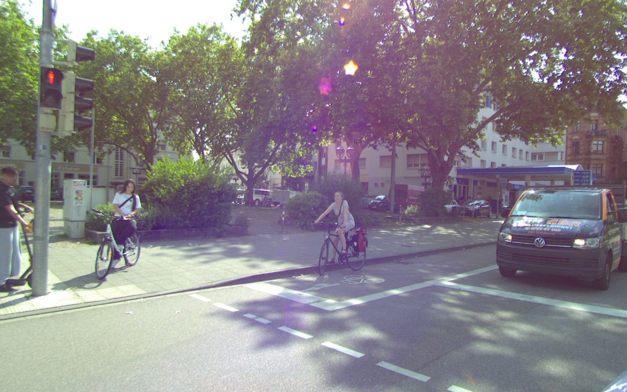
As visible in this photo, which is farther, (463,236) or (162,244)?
(463,236)

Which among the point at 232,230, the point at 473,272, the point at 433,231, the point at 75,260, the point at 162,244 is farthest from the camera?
the point at 433,231

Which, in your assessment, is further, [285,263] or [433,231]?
[433,231]

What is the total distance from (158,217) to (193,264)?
3883mm

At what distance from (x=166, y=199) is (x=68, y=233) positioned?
8.95ft

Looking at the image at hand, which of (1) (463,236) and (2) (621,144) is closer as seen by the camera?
(1) (463,236)

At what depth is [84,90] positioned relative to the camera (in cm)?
582

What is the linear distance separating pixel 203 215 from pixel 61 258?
4746 millimetres

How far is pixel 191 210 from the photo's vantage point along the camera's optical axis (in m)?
12.0

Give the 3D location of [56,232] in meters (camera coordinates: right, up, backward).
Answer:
(-7.88, -1.06, -11.71)

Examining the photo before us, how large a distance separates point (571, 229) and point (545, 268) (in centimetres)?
83

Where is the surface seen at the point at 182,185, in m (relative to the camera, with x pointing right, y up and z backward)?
(-3.99, 0.30, -11.80)

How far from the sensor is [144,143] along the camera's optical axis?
43.5m

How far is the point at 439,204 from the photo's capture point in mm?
24336

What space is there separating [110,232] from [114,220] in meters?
0.63

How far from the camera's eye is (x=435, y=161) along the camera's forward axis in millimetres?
29748

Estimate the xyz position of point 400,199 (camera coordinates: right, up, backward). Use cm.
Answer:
(746, -30, -3485)

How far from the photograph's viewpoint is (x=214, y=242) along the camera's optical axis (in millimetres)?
11107

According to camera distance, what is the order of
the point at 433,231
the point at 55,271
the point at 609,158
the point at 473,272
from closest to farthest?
the point at 55,271 < the point at 473,272 < the point at 433,231 < the point at 609,158

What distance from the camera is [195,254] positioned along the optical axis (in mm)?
9276

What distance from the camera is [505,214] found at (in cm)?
942

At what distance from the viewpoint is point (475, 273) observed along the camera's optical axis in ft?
29.5

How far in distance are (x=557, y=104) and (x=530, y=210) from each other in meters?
17.8
